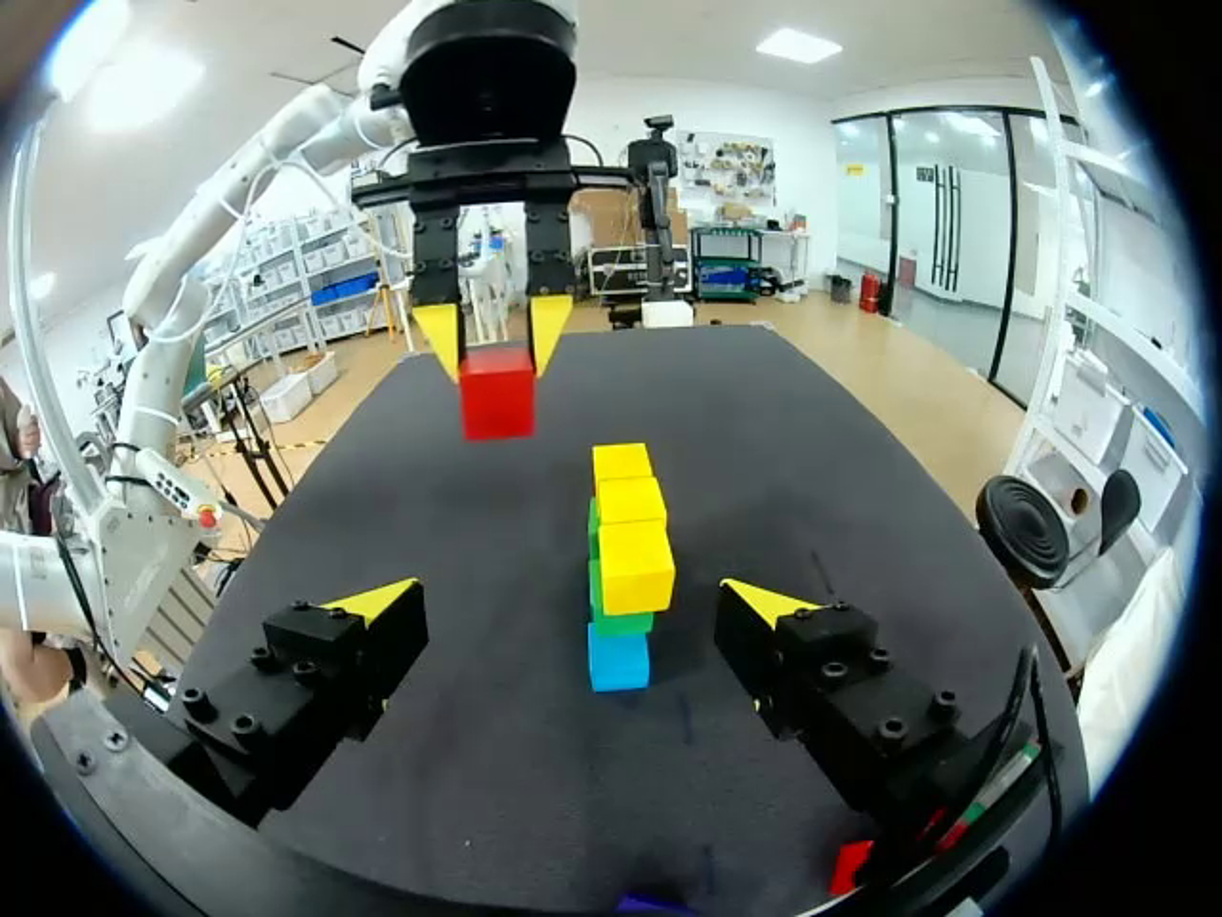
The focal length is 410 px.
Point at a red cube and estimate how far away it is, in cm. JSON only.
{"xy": [493, 373], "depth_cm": 16.0}
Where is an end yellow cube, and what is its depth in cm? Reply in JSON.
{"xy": [625, 459], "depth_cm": 22.1}
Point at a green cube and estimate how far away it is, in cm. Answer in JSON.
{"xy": [621, 625], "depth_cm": 18.6}
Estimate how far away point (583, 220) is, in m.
3.587
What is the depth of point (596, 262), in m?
3.524
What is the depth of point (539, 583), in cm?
26.0
